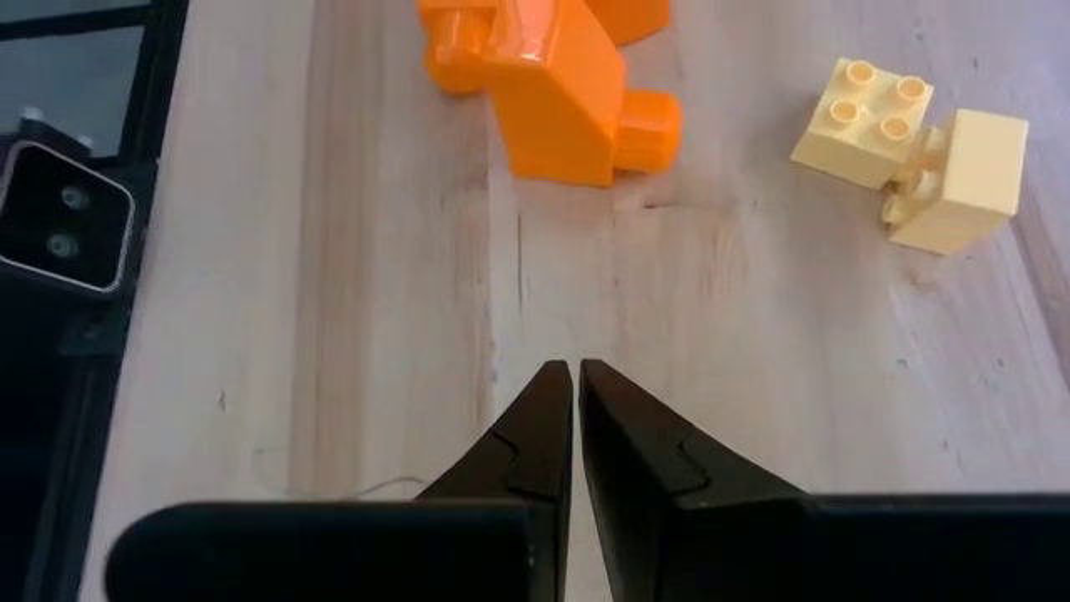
Find the orange block @ <589, 127> in the image. Is the pale yellow block @ <860, 136> to the right or left of it?
right
Is the pale yellow block @ <860, 136> more than 6cm wide?
no
